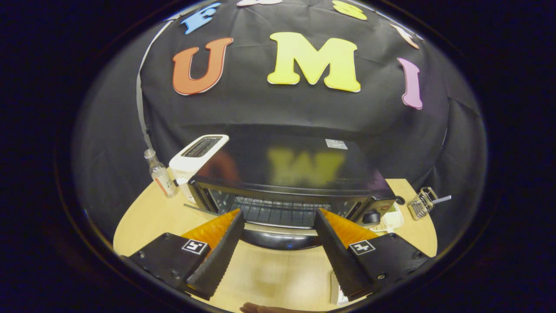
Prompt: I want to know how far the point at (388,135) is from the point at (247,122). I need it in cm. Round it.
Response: 62 cm

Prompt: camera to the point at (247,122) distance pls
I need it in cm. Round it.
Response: 52 cm

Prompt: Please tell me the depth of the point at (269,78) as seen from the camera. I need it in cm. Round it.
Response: 42 cm

